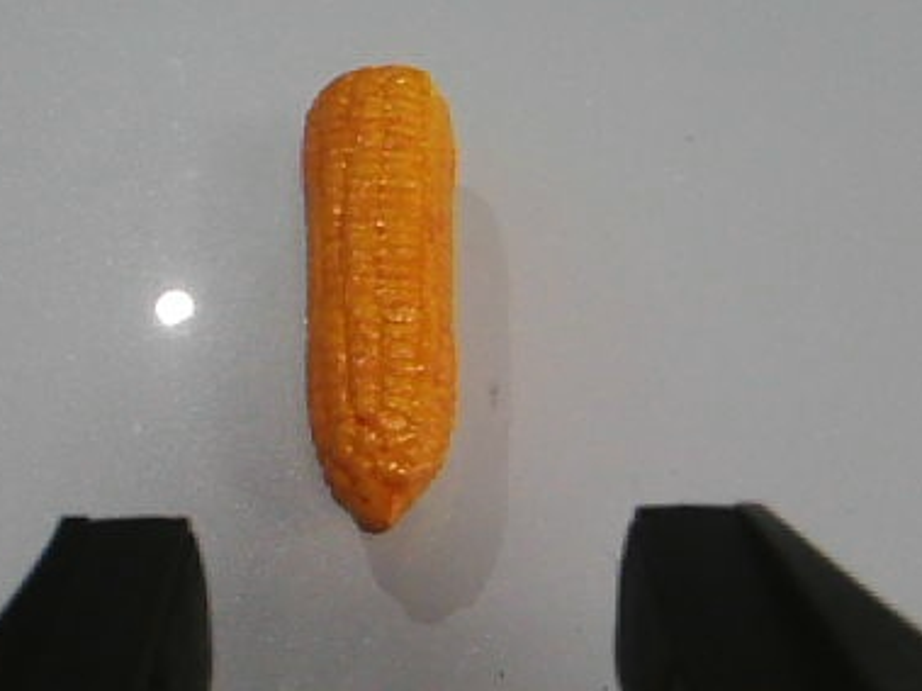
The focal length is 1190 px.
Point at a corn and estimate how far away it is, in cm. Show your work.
Pixel: (378, 156)
Endpoints: (377, 69), (382, 529)
Size in pixels = √((382 − 377)² + (529 − 69)²) = 460 px
Physical size ≈ 12.8 cm
Distance = focal length × physical size ÷ size in pixels = 1190 × 12.8 ÷ 460 = 33.1 cm
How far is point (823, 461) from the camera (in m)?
0.315
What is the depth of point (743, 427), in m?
0.322
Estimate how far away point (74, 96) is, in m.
0.407
